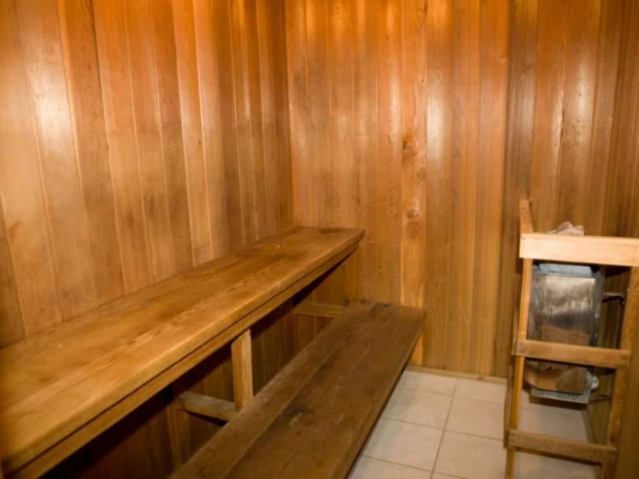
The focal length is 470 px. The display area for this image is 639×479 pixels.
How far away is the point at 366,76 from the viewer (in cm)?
288

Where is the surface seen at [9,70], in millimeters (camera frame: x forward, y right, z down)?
(1408, -924, -505)

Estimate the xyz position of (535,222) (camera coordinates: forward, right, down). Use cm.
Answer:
(268, 123, -10)

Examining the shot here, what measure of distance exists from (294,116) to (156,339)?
6.59 ft

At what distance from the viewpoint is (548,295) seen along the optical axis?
2006 millimetres

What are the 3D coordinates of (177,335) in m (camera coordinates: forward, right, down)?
(1.45, -0.44, 0.30)

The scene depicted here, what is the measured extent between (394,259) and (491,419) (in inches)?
42.7

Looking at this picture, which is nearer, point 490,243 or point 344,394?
point 344,394

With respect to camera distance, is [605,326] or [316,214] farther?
[316,214]

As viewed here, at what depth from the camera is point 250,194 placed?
2682 mm

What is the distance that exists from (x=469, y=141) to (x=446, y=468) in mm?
1744

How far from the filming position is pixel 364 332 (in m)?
2.68

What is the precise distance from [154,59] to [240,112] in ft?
2.16

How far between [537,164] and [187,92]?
1.89m

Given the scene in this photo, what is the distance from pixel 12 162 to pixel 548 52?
2518 mm

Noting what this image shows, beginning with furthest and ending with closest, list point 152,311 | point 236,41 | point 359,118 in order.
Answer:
1. point 359,118
2. point 236,41
3. point 152,311

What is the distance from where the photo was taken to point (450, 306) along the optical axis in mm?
2986

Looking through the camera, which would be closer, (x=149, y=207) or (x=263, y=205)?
(x=149, y=207)

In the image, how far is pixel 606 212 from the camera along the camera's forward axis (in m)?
2.41

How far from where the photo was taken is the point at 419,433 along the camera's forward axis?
246cm

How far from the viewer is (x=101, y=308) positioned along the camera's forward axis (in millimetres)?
1719

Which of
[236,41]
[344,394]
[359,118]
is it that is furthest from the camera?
[359,118]

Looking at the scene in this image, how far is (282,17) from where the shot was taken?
2941 mm
